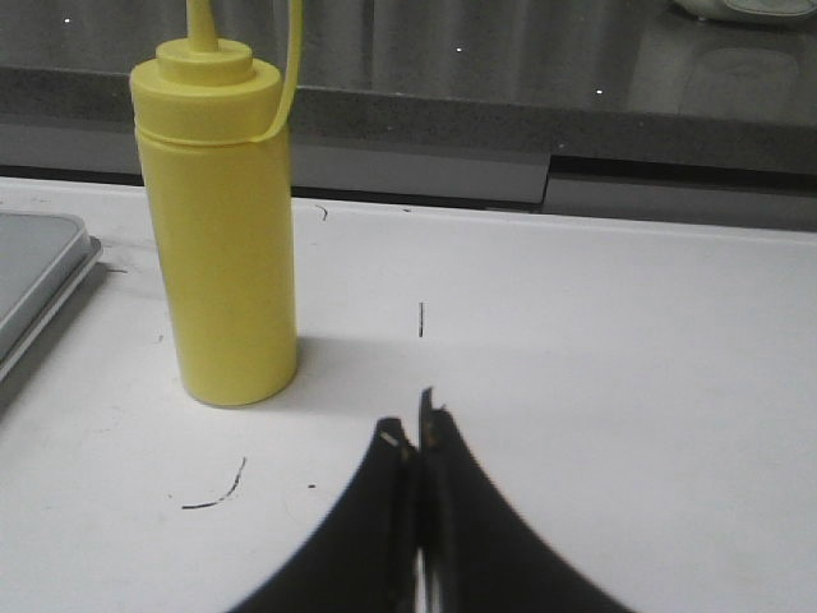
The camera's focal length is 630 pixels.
In the left-right direction, how far is the yellow bottle located at (211, 105) from the fingers?
(1) left: 7.8 cm
(2) right: 7.8 cm
1
Estimate how much forward motion is left before the fingertips draw level with the yellow bottle located at (211, 105).
(1) 8.1 cm
(2) 15.1 cm
2
What up/down adjustment of the end effector, in its own frame, centers it on the yellow bottle located at (211, 105)?
(1) up: 5.3 cm
(2) down: 5.3 cm
1
